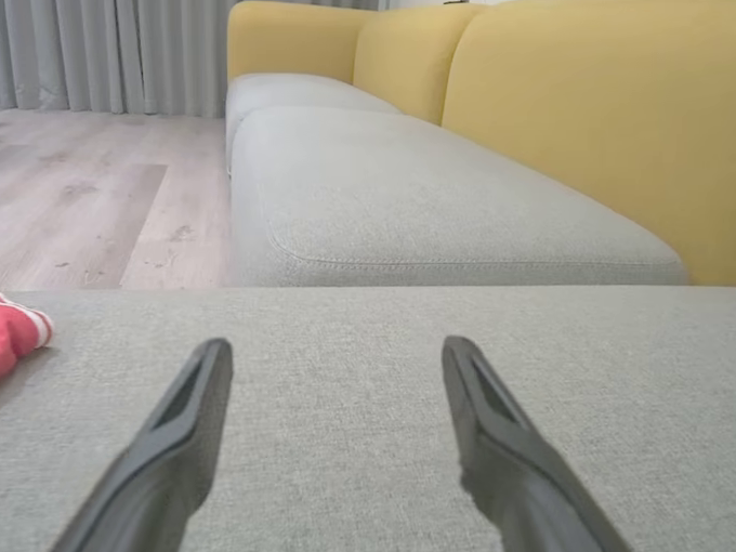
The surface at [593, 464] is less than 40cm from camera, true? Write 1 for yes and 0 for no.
1
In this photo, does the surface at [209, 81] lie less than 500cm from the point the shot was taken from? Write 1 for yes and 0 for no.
1
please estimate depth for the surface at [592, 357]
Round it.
33cm from the camera.
